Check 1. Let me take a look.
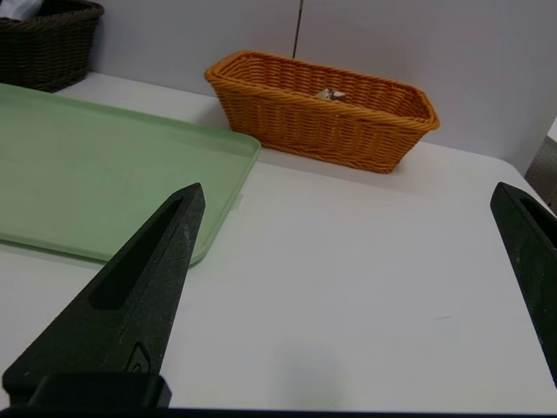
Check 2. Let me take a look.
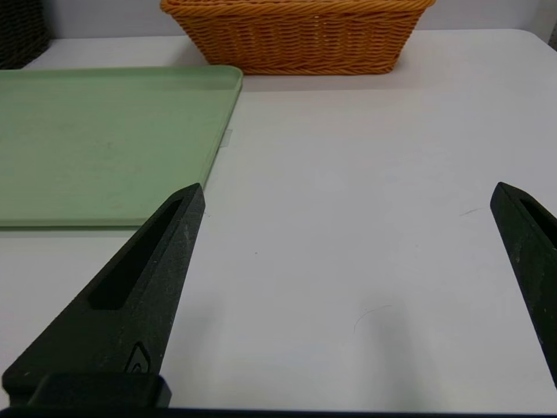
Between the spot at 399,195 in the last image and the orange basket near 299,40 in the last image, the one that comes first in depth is the spot at 399,195 in the last image.
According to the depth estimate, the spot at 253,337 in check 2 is 20.1 centimetres from the camera.
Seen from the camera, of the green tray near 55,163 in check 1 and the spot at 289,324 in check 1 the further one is the green tray near 55,163 in check 1.
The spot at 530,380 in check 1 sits 24.6 centimetres from the camera.
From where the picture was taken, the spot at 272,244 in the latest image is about 25.0 centimetres away.
